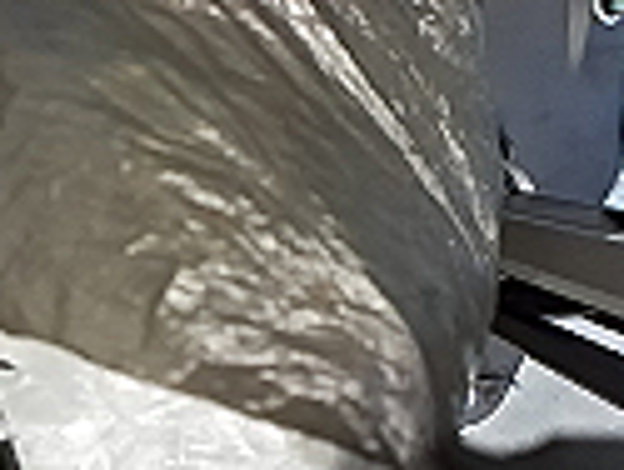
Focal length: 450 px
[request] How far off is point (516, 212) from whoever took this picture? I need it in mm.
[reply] 231 mm
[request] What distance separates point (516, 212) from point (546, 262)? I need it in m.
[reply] 0.029 m
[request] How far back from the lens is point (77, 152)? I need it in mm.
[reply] 101 mm
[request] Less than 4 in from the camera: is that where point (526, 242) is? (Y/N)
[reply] N
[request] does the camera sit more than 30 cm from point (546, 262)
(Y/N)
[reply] N
